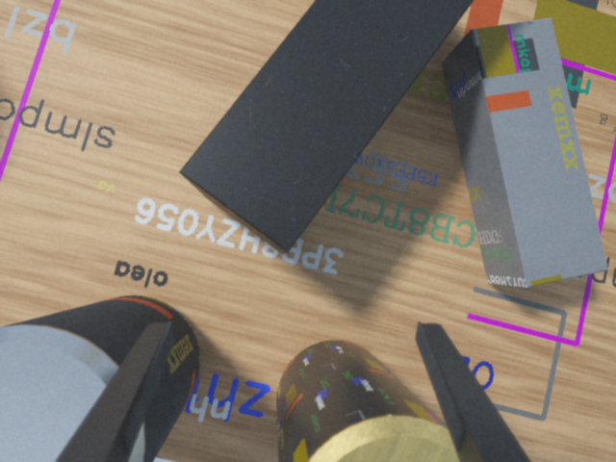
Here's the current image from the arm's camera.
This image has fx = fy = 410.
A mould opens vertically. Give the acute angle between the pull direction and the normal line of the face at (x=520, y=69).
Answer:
0°
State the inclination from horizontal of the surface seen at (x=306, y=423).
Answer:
90°
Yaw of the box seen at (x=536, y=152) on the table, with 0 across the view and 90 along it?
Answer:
79°
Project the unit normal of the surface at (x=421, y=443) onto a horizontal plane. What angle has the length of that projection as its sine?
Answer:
1°
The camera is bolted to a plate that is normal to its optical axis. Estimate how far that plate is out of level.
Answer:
6°
